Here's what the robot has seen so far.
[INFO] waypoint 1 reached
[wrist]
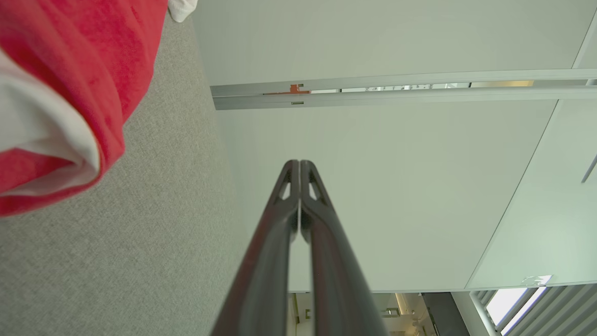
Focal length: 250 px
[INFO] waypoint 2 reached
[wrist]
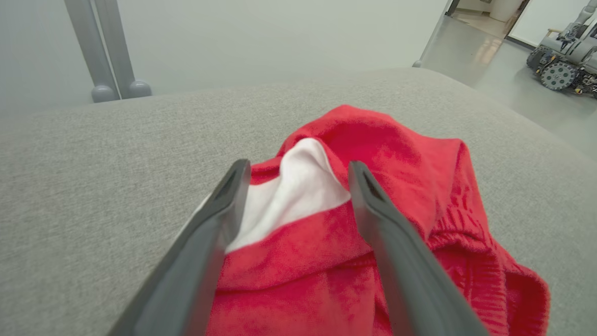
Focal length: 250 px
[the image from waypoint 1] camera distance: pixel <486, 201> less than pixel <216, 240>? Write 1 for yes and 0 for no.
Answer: 0
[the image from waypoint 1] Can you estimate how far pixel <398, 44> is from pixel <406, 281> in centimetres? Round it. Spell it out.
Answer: ninety-nine centimetres
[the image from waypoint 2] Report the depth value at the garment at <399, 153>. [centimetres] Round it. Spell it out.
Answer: eleven centimetres
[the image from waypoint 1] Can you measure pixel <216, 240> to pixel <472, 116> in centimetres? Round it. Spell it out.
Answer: seventy-three centimetres
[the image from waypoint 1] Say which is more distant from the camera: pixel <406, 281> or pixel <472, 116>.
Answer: pixel <406, 281>
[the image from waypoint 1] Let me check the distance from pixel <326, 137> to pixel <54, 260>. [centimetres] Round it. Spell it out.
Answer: sixty-seven centimetres
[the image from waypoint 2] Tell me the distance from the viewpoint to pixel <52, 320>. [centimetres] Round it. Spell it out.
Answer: eleven centimetres
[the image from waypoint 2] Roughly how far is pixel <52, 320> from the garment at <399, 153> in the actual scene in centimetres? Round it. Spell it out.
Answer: eighteen centimetres
